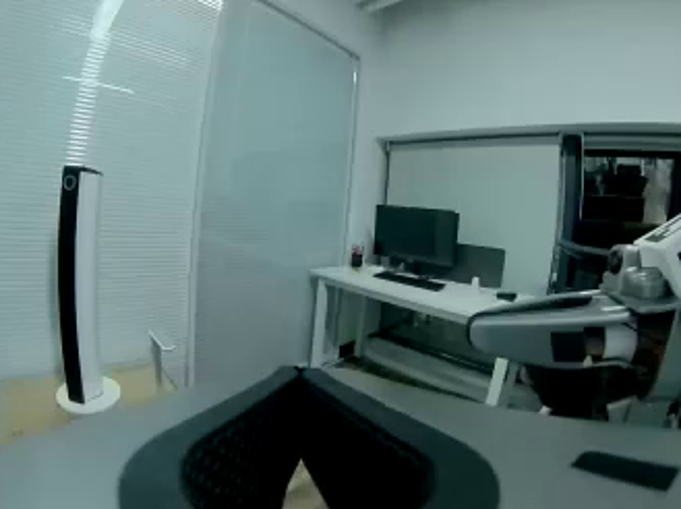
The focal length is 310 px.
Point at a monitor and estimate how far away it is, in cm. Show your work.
Location: (408, 232)
Opposite edges: (413, 261), (418, 208)
Size in pixels = sqrt((418 - 413)**2 + (261 - 208)**2) = 53 px
Actual size ~ 35.8 cm
Depth = focal length * actual size / size in pixels = 310 * 35.8 / 53 = 209.4 cm
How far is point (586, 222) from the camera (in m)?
1.598
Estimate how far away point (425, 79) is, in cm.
224.9
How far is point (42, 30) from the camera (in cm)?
91.6
